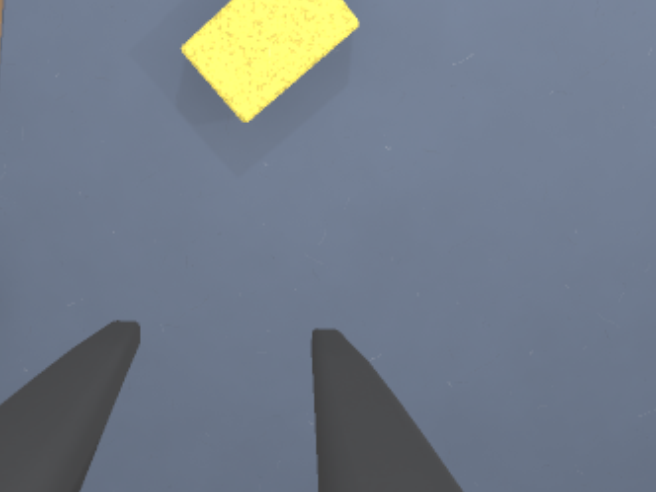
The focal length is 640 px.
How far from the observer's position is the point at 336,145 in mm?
403

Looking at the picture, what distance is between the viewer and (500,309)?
0.452 m

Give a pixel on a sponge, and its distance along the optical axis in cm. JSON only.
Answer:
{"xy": [271, 34], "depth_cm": 35.1}

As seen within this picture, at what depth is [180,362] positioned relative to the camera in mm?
448

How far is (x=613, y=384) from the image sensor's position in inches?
18.85

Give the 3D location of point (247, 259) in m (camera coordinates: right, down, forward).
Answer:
(-0.055, 0.009, 0.425)

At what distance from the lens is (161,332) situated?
43.9cm

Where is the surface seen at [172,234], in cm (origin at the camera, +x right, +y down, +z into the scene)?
(-10.3, -0.8, 41.5)

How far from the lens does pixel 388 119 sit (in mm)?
400

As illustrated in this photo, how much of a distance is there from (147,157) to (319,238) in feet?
0.403

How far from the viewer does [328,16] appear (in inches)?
13.78

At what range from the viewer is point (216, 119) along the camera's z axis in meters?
0.392

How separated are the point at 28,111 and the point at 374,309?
25.9 centimetres
